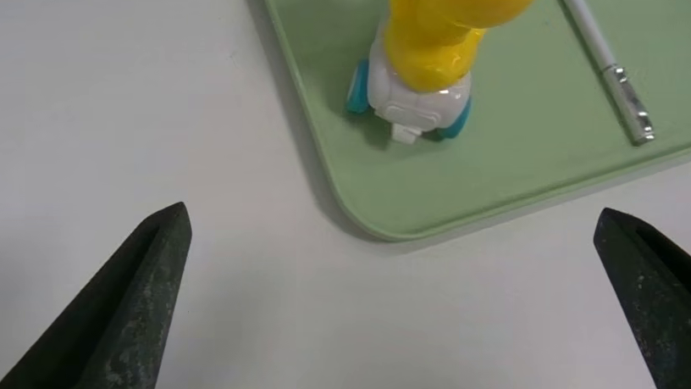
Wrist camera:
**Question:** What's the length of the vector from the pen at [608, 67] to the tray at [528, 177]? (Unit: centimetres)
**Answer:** Roughly 8.4 centimetres.

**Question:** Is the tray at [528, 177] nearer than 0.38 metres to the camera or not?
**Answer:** Yes.

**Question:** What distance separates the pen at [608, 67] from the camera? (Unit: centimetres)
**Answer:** Roughly 30.7 centimetres.

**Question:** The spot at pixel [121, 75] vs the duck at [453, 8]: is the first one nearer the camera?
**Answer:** No.

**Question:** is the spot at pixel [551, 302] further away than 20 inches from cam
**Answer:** No.

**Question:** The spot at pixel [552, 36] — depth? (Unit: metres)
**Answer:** Roughly 0.316 metres.

